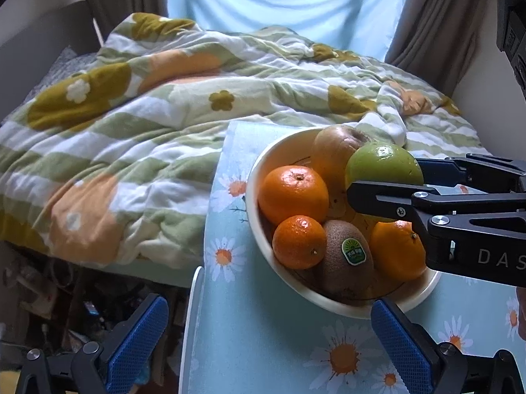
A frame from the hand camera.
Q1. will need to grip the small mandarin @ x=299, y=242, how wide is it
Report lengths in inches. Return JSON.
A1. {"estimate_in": 1.4}

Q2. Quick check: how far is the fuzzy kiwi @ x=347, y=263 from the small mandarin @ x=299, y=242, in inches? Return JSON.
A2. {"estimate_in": 1.6}

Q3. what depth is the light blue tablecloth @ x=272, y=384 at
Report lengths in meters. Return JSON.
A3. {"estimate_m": 0.152}

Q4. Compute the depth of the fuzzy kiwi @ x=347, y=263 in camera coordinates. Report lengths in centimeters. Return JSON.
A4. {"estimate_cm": 16.0}

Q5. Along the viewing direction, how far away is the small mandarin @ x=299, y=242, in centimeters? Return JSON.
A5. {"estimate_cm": 15.0}

